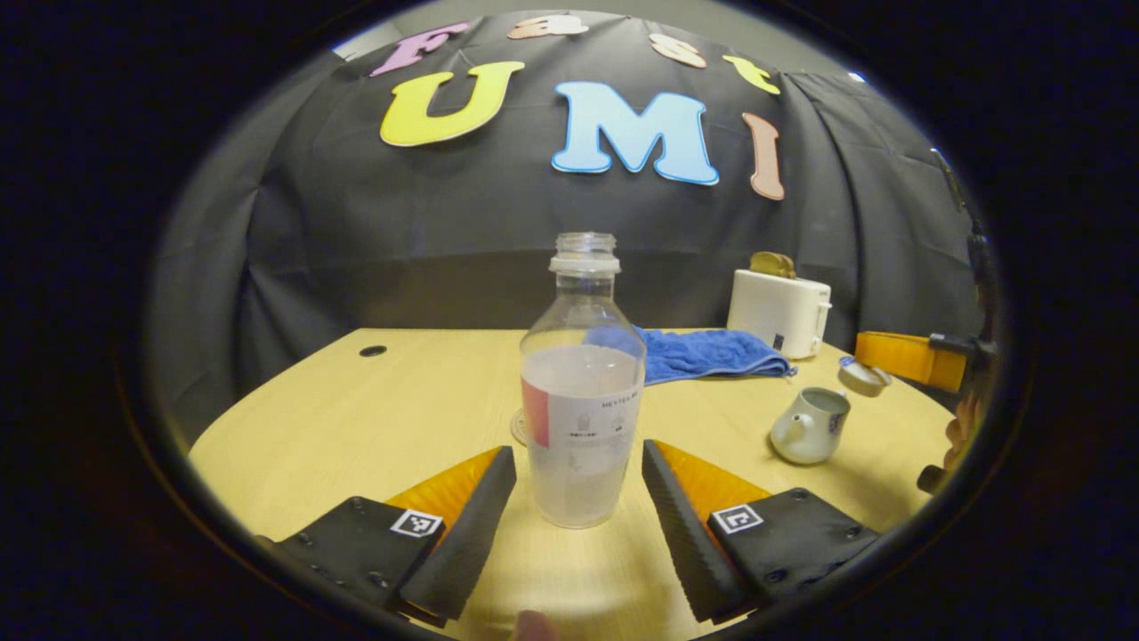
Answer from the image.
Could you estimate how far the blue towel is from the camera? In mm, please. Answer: 432 millimetres
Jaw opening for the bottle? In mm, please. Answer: 54 millimetres
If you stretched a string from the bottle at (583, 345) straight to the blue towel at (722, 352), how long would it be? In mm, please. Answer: 407 millimetres
